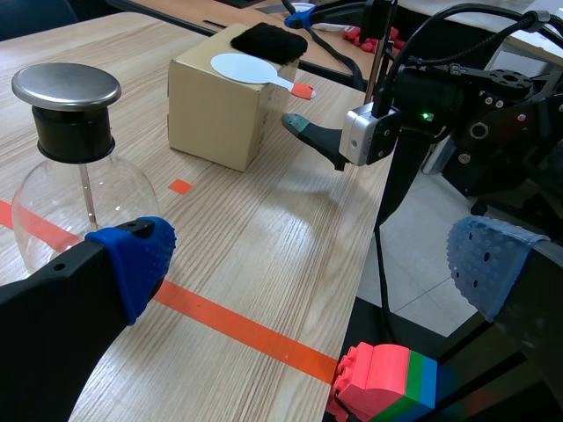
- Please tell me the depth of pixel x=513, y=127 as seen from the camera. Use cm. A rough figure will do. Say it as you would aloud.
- twenty-nine centimetres
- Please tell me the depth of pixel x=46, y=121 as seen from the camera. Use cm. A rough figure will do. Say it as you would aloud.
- eighteen centimetres
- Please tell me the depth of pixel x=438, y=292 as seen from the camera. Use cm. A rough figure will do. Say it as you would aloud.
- one hundred thirty-four centimetres
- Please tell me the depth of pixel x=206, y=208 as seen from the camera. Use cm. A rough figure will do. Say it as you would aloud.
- thirty-five centimetres
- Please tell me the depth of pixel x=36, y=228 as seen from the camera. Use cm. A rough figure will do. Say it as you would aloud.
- twenty-one centimetres
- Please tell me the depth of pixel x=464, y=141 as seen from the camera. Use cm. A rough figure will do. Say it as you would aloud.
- thirty-two centimetres
